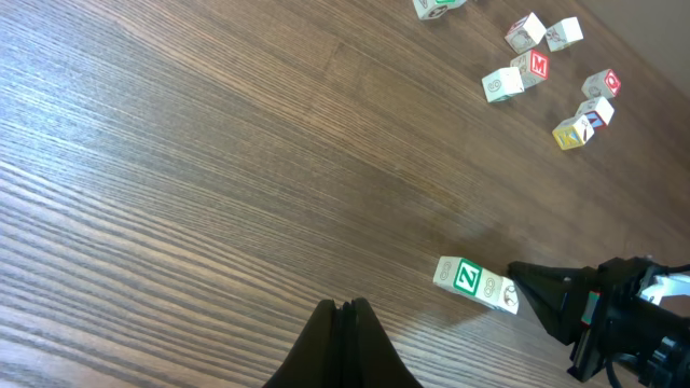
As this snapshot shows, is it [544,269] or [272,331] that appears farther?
[544,269]

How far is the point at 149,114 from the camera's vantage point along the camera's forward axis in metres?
0.27

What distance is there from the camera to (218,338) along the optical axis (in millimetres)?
268

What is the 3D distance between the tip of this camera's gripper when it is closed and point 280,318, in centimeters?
21.1

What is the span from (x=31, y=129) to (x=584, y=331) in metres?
0.44

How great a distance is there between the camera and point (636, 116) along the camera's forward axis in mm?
533

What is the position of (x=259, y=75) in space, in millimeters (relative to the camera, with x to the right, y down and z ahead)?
(-75, -104, 305)

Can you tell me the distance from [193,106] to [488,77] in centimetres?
31.9

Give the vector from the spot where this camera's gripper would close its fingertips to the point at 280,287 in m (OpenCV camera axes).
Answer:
(-0.053, 0.043, 0.196)

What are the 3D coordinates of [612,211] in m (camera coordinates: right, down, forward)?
(0.371, 0.023, 0.481)

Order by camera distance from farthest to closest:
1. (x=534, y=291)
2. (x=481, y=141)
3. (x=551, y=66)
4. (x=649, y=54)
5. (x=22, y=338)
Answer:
(x=649, y=54) > (x=551, y=66) > (x=481, y=141) > (x=534, y=291) > (x=22, y=338)

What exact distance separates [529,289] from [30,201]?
409mm

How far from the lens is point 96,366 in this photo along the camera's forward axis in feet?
0.78

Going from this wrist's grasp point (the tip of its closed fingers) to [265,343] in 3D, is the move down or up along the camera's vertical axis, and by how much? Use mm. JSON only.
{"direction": "down", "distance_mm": 86}

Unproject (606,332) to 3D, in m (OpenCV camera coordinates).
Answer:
(0.204, 0.107, 0.270)

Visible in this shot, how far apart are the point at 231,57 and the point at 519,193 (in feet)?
1.13

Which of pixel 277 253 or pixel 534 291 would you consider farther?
pixel 534 291

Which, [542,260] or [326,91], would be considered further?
[542,260]

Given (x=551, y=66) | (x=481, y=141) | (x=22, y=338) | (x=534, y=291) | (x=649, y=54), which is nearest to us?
(x=22, y=338)

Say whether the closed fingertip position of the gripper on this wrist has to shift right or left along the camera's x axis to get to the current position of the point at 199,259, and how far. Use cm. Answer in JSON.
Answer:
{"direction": "left", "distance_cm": 11.1}

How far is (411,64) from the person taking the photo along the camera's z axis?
373 mm

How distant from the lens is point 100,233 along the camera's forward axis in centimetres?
24.6

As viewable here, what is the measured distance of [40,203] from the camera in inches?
9.24

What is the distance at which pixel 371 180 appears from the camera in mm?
337

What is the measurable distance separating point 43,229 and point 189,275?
0.10m

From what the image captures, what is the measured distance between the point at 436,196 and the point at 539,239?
0.515 ft

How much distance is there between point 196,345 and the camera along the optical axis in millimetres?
262
